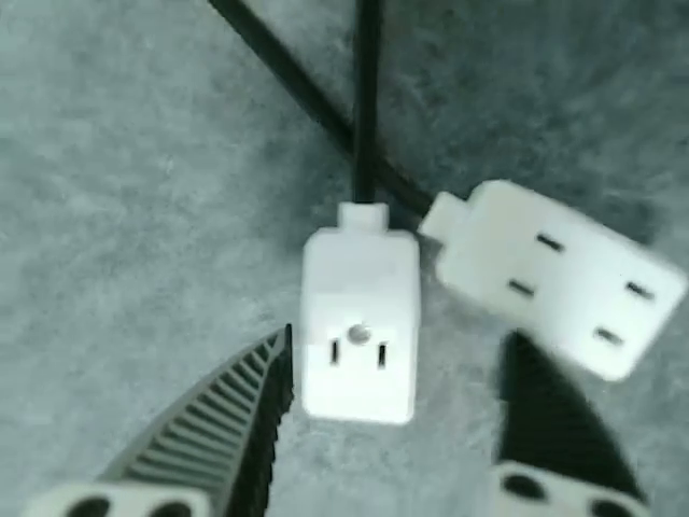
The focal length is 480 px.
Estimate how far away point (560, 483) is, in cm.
7.3
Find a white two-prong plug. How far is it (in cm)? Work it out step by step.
Position in the image: (360, 284)
Opposite edges: (360, 205), (360, 420)
Size in the image = 420 − 205 = 215 px
Actual size ≈ 5.7 cm
Distance from the camera = focal length × actual size / size in the image = 480 × 5.7 / 215 = 12.7 cm
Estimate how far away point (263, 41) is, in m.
0.121
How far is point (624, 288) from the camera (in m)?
0.108
